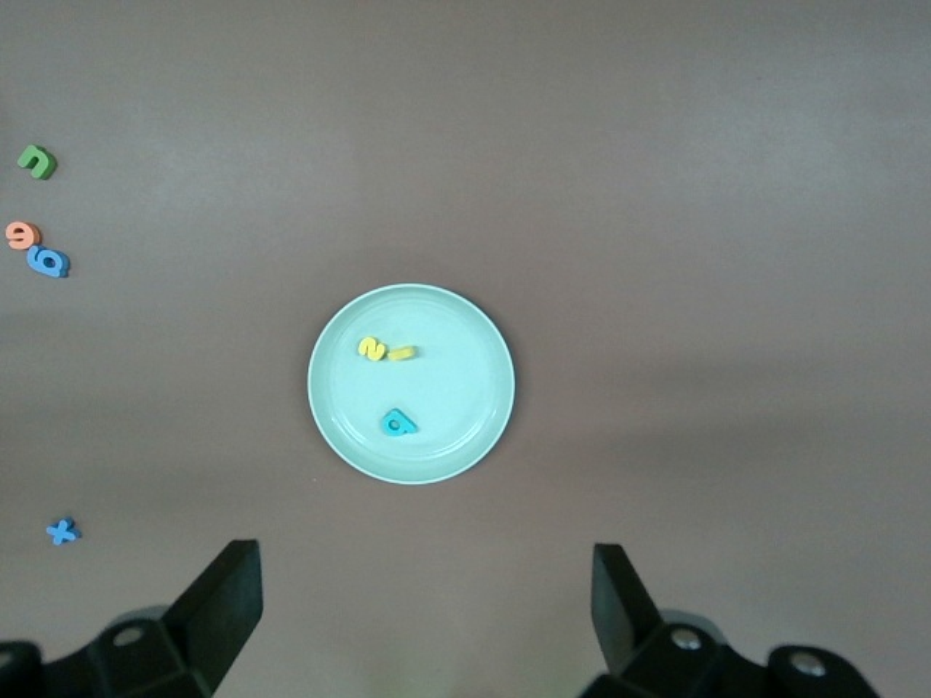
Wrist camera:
Guess how far the blue plate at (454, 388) is from the lens.
0.563 m
